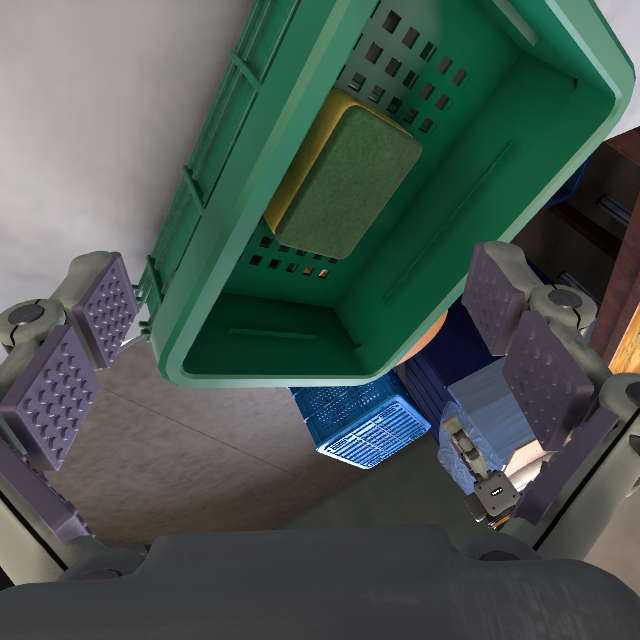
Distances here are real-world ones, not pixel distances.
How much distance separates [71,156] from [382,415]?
5.481 ft

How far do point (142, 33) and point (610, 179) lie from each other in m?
2.215

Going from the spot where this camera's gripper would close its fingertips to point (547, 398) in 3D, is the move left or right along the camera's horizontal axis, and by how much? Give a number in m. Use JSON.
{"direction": "right", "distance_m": 0.057}

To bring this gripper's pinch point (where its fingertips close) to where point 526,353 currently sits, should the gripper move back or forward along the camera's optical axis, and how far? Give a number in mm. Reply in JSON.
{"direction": "back", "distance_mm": 33}

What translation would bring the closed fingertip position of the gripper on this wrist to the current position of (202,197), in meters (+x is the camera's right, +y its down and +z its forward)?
(-0.057, -0.051, 0.095)

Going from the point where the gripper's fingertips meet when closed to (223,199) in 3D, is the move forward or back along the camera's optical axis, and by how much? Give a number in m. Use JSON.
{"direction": "forward", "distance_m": 0.059}

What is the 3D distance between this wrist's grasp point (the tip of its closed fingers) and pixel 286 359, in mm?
187

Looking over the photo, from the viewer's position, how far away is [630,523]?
2.865m

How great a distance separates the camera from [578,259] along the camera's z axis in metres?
2.348

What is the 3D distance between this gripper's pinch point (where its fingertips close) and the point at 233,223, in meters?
0.070

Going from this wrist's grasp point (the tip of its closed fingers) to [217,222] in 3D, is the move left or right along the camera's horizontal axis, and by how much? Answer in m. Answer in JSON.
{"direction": "left", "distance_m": 0.041}

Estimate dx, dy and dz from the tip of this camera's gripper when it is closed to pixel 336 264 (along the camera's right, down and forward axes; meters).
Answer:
(0.020, -0.033, 0.233)

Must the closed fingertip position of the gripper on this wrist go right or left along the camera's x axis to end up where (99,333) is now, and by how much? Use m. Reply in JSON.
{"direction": "left", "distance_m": 0.053}

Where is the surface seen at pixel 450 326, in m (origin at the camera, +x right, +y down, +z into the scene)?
(0.574, 0.029, 1.926)

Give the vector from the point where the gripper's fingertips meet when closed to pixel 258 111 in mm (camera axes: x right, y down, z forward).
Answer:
(-20, -72, 42)

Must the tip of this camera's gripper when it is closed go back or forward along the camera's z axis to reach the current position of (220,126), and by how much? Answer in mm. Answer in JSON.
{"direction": "forward", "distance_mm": 90}

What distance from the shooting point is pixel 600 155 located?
5.722ft

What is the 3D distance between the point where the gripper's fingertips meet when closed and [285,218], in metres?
0.145

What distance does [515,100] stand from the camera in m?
0.294

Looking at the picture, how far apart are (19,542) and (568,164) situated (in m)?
0.308
